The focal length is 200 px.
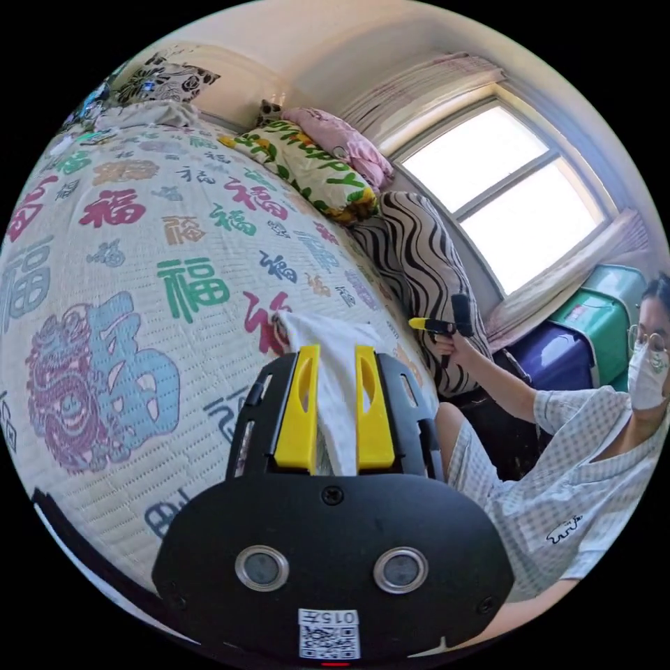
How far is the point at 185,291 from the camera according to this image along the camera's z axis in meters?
0.191

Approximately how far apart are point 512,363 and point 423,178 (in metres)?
1.415

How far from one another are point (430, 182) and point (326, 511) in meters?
1.759

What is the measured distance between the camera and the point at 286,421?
0.245 ft

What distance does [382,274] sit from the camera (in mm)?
943

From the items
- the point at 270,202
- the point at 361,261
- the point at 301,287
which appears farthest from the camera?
the point at 361,261

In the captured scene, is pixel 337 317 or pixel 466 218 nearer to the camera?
pixel 337 317

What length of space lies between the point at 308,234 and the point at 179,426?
55.5cm

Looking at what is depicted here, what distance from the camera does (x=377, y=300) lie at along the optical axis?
0.670 metres

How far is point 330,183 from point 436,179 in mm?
983

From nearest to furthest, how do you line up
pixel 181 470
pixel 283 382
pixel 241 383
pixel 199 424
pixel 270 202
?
pixel 283 382 → pixel 181 470 → pixel 199 424 → pixel 241 383 → pixel 270 202

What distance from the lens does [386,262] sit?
920 mm

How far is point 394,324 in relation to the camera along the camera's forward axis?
2.183ft

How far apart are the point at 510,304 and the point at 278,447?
1294 mm

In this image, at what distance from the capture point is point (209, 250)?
240 mm

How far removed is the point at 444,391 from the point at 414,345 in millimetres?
225

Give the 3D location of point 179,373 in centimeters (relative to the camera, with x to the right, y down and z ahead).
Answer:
(-15.3, 3.0, 15.2)

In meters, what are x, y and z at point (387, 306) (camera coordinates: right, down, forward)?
(0.192, -0.137, 0.730)

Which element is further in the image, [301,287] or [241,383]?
[301,287]

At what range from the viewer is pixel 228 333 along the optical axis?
0.699ft

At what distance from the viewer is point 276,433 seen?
69mm

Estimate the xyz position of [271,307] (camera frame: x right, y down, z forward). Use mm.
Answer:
(-99, -52, 279)
